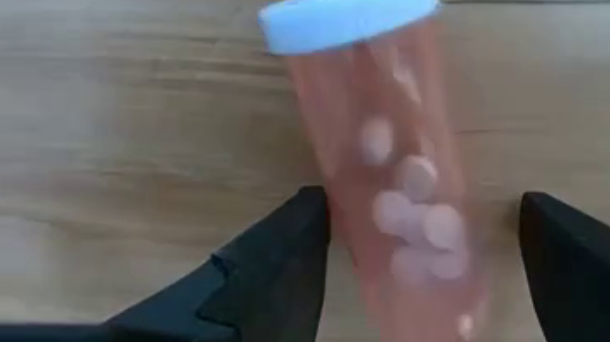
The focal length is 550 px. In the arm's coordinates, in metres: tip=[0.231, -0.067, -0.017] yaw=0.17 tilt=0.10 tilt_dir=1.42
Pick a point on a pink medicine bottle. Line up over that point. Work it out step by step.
Pink medicine bottle: at (389, 179)
Spot straight below the gripper: (434, 218)
Offset right in the picture ≈ -0.009 m
Offset up in the picture ≈ 0.010 m
Picture right, in the arm's axes = (cos(yaw), sin(yaw)) = (cos(0.17), sin(0.17)) = (0.986, 0.169)
Picture up, in the arm's axes = (-sin(yaw), cos(yaw)) = (-0.169, 0.986)
Move = offset right * picture right + offset up * picture up = -0.009 * (0.986, 0.169) + 0.010 * (-0.169, 0.986) = (-0.011, 0.008) m
Target = tip + move = (0.231, -0.067) + (-0.011, 0.008) = (0.220, -0.059) m
Distance to move = sqrt((-0.011)^2 + 0.008^2) = 0.014 m
Already lined up (within 0.02 m)? 0.014 < 0.02, so yes
